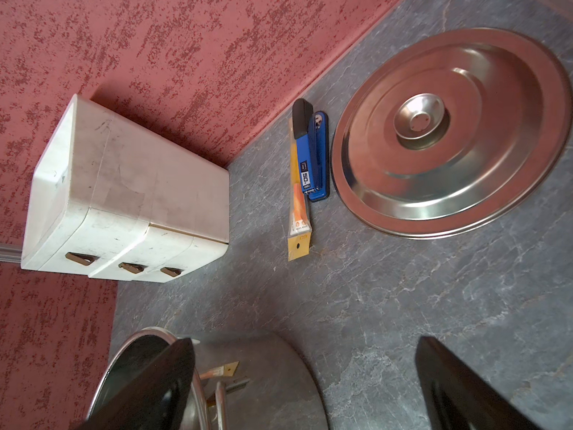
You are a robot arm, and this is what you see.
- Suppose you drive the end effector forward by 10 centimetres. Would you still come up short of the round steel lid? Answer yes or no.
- Yes.
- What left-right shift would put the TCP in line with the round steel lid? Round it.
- 17 centimetres to the right.
